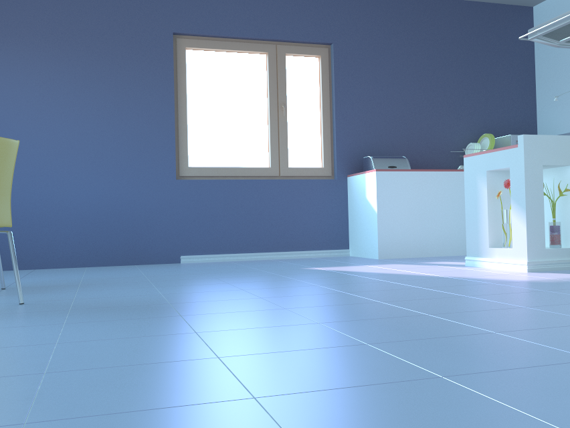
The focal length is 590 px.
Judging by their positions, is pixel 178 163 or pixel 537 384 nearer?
pixel 537 384

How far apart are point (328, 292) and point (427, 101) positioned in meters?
3.61

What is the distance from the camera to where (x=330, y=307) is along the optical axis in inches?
87.6

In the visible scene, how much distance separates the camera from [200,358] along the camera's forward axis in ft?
4.66

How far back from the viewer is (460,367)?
1.27 metres

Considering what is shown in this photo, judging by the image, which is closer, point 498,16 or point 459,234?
point 459,234

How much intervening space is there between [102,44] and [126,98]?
481mm

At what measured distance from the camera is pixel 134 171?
16.2 feet

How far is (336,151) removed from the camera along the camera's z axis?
549 cm

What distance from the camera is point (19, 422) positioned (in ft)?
3.20

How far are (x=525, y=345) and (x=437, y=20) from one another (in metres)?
4.98

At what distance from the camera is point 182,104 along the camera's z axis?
202 inches

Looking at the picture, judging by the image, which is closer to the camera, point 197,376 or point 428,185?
point 197,376

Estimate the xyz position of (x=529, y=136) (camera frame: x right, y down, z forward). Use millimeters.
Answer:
(1429, -450, 3480)

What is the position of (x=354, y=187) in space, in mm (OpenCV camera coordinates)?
(626, -236, 5372)

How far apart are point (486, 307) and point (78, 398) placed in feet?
4.89

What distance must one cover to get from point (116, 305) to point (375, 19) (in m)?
4.20

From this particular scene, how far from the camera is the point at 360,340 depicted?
5.20ft

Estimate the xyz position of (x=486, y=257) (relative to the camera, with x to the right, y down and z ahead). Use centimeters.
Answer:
(129, 28, 383)

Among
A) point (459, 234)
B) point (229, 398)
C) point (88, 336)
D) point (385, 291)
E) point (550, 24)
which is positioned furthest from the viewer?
point (459, 234)

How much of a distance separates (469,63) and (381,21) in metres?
1.02

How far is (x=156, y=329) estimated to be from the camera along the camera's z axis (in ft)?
5.97

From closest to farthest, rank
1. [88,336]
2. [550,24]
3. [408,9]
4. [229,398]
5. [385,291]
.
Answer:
1. [229,398]
2. [88,336]
3. [385,291]
4. [550,24]
5. [408,9]
